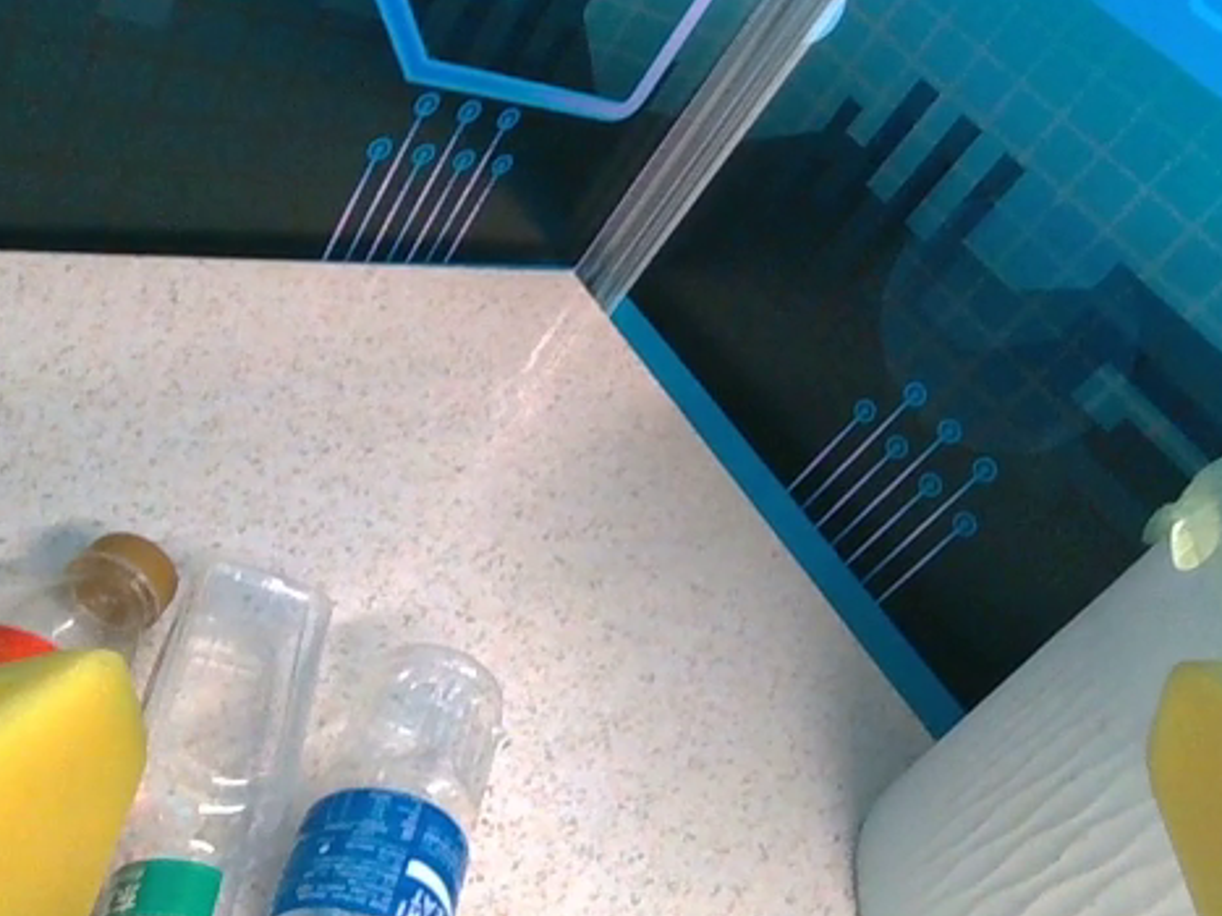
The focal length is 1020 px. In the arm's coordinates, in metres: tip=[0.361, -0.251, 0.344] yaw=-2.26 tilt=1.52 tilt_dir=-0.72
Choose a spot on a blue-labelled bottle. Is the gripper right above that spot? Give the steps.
Blue-labelled bottle: at (380, 849)
Where the gripper would land: below the image
Gap right in the image: about 0.060 m
Gap up in the image: about 0.149 m
Image right, in the arm's axes = (cos(yaw), sin(yaw)) = (cos(-2.26), sin(-2.26)) = (-0.636, -0.772)
Image up, in the arm's axes = (-sin(yaw), cos(yaw)) = (0.772, -0.636)
Move = gap right * image right + gap up * image up = 0.060 * (-0.636, -0.772) + 0.149 * (0.772, -0.636) = (0.077, -0.141) m
Goal = tip + move = (0.361, -0.251) + (0.077, -0.141) = (0.438, -0.392) m
Length of the move = sqrt(0.077^2 + (-0.141)^2) = 0.161 m
Lined up (within 0.02 m)? 0.161 >= 0.02, so no
